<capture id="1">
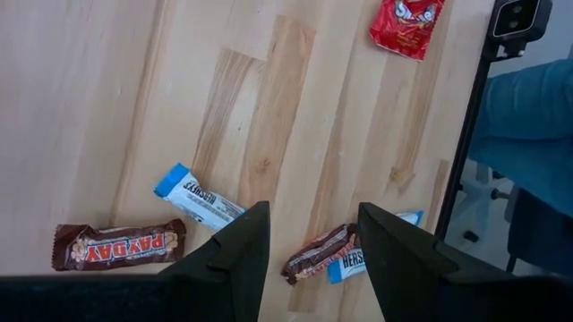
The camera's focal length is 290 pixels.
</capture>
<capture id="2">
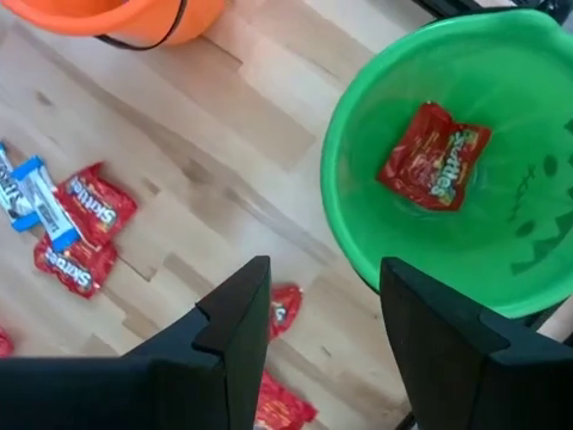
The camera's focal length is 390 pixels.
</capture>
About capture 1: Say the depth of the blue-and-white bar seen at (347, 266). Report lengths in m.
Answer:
The camera is 0.324 m from the blue-and-white bar seen at (347, 266).
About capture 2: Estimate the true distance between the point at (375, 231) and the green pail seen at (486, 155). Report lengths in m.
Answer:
My estimate is 0.124 m.
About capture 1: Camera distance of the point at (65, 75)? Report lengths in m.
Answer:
Close to 0.223 m.
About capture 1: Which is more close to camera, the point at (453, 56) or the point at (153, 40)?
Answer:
It looks like the point at (153, 40) is nearer.
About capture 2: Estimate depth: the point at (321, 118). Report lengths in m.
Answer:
0.353 m from the camera.
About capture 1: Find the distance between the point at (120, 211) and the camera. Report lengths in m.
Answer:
0.248 m, roughly.
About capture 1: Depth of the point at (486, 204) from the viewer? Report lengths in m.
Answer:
Around 1.439 m.
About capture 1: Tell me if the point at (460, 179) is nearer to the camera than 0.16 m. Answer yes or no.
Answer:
No.
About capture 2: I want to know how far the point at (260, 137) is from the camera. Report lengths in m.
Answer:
0.365 m from the camera.
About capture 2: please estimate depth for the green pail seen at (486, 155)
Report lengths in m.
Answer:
Approximately 0.319 m.
